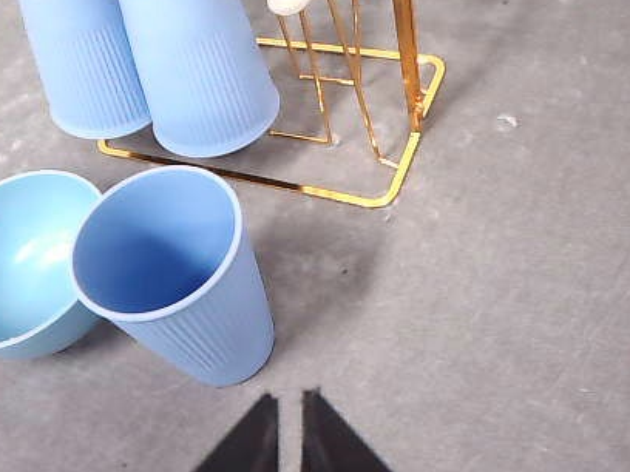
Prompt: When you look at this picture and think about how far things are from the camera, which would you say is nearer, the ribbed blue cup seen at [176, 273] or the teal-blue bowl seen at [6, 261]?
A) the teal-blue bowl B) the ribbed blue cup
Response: B) the ribbed blue cup

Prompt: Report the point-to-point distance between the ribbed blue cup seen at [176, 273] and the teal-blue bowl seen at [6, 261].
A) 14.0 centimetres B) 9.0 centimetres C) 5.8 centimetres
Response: A) 14.0 centimetres

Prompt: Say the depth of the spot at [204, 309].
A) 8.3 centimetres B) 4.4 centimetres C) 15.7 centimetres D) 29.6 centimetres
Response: D) 29.6 centimetres

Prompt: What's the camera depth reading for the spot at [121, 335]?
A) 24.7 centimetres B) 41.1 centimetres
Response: B) 41.1 centimetres

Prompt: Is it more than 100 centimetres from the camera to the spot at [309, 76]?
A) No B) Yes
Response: A) No

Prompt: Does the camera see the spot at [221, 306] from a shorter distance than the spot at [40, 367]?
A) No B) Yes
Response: B) Yes

